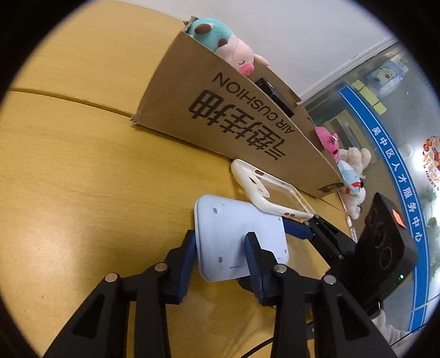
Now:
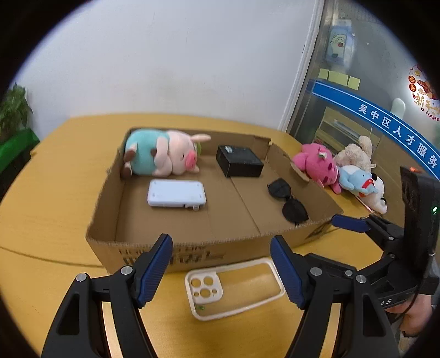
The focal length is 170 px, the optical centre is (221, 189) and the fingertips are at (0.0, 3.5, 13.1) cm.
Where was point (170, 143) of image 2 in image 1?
[238, 45]
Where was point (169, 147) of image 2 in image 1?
[236, 47]
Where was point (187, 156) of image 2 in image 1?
[246, 65]
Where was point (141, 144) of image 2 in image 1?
[217, 28]
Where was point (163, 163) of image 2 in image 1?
[226, 56]
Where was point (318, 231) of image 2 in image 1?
[328, 189]
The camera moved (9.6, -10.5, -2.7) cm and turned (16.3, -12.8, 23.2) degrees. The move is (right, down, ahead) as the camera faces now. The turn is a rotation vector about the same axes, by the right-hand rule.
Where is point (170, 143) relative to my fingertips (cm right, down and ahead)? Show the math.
Match in image 1: (238, 45)
Lens distortion: too large to triangulate
Estimated depth ≈ 31.9 cm
Right of the camera ≈ -10.1 cm
Down from the camera ≈ -9.2 cm
Offset = (right, down, depth) - fingertips = (-10.1, -9.2, 31.9) - (0.0, 3.5, 13.1) = (-10.1, -12.7, 18.8) cm
If I closed now, would that point be between the fingertips? no
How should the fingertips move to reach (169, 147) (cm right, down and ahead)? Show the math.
Match in image 1: (236, 47)
Lens distortion: too large to triangulate
Estimated depth ≈ 31.8 cm
Right of the camera ≈ -10.3 cm
Down from the camera ≈ -8.4 cm
Offset = (right, down, depth) - fingertips = (-10.3, -8.4, 31.8) - (0.0, 3.5, 13.1) = (-10.3, -11.9, 18.7) cm
If I closed now, would that point be between the fingertips? no
